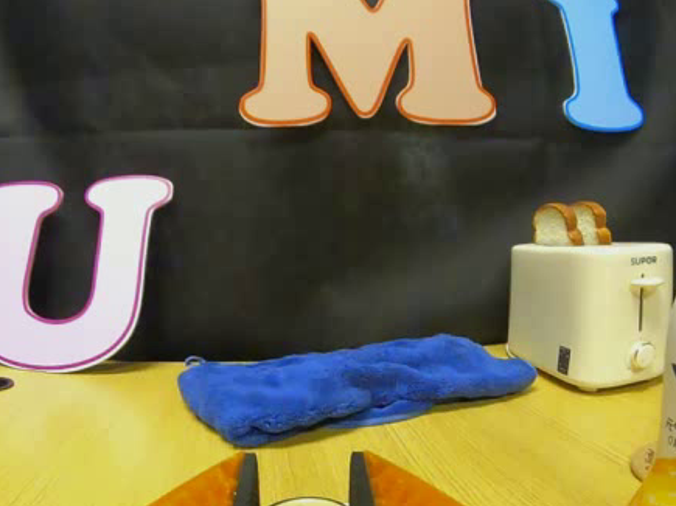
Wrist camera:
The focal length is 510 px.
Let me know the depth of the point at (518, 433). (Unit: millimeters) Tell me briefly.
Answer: From the viewpoint of this photo, the point at (518, 433) is 357 millimeters away.
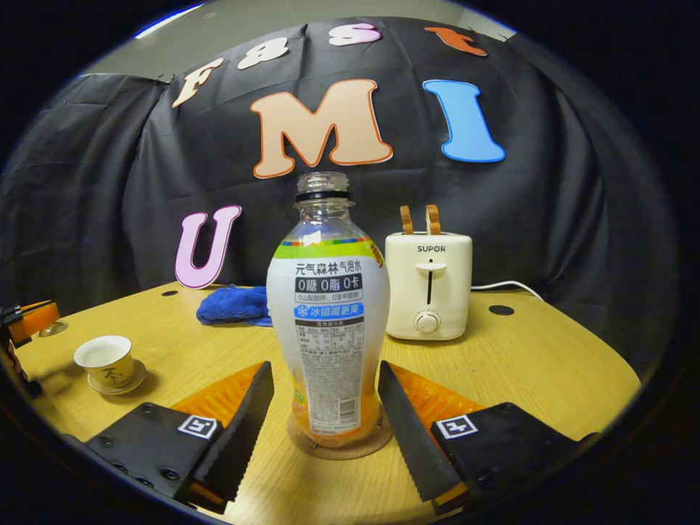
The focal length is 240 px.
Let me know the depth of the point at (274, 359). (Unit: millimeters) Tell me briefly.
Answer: From the viewpoint of this photo, the point at (274, 359) is 279 millimeters away.
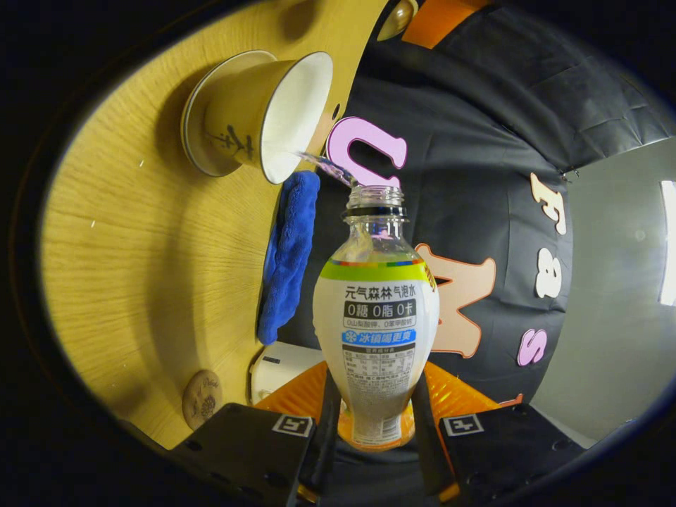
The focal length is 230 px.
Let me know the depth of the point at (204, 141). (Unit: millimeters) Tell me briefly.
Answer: From the viewpoint of this photo, the point at (204, 141) is 97 millimeters away.
